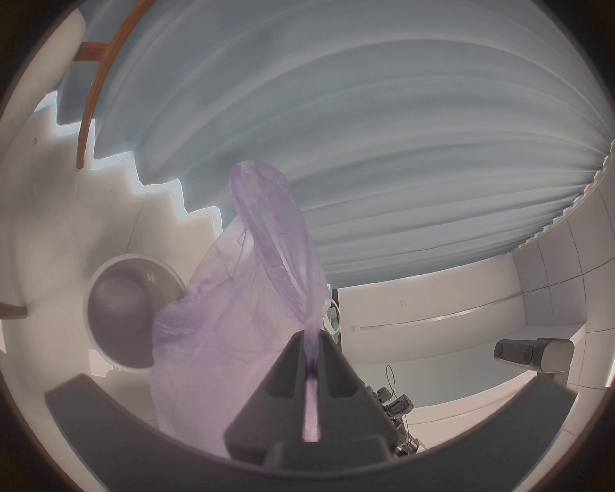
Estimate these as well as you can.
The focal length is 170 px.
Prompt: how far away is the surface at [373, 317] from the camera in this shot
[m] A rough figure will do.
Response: 1.89 m

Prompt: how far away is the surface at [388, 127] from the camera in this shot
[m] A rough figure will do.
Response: 0.34 m

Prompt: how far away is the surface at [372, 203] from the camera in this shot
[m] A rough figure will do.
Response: 0.60 m

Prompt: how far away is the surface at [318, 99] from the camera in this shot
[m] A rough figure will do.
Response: 0.30 m

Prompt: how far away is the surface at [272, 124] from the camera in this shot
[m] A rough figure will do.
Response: 0.36 m

